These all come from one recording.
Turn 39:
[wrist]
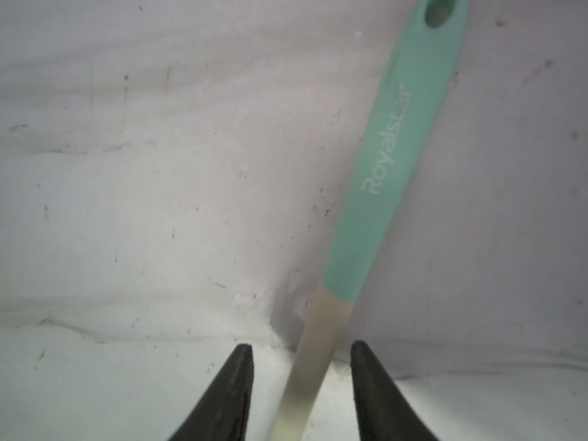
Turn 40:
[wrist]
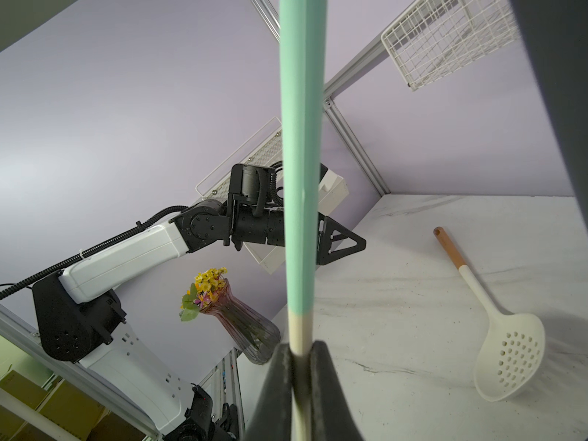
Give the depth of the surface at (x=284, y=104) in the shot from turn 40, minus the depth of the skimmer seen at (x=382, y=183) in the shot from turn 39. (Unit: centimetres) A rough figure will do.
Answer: -3 centimeters
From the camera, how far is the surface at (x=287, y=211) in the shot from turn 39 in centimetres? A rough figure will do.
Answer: 11 centimeters
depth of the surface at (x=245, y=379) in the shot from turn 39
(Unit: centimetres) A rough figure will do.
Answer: 9 centimeters
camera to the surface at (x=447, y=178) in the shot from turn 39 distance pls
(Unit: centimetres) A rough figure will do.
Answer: 9 centimeters
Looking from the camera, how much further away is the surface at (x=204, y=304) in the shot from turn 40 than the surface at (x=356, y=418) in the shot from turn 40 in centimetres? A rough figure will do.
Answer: 20 centimeters
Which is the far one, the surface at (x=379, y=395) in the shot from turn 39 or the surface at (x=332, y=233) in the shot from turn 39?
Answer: The surface at (x=332, y=233) in the shot from turn 39
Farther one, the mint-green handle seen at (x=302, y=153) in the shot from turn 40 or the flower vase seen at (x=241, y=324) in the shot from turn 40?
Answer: The flower vase
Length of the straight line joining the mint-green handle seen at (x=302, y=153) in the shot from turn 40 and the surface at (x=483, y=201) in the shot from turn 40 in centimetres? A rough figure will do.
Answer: 64 centimeters
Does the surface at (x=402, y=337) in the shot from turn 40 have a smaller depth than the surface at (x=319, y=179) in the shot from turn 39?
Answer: No
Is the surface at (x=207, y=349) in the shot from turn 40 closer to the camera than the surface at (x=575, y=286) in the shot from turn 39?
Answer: No
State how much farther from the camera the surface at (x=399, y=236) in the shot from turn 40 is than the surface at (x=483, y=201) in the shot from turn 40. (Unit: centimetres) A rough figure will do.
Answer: 11 centimeters
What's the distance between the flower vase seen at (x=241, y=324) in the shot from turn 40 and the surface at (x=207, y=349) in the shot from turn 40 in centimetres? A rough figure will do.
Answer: 26 centimeters
